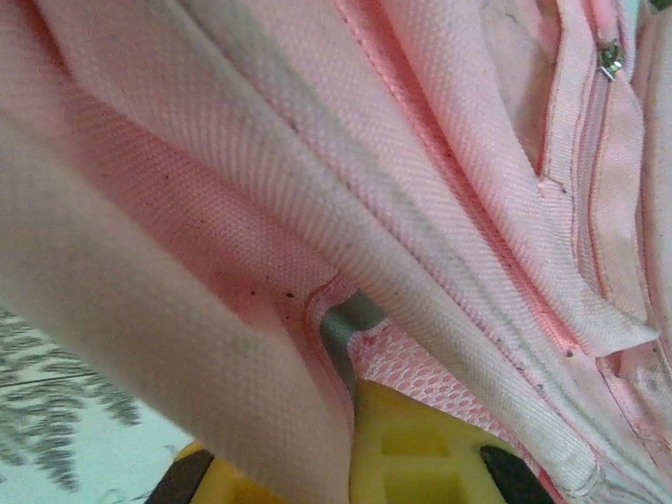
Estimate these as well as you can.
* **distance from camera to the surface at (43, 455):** 102 mm.
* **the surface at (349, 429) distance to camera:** 69 mm.
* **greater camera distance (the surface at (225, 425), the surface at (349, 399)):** The surface at (349, 399).
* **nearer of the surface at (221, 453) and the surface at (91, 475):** The surface at (221, 453).
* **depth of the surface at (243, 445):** 58 mm.
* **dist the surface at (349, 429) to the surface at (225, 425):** 22 mm.
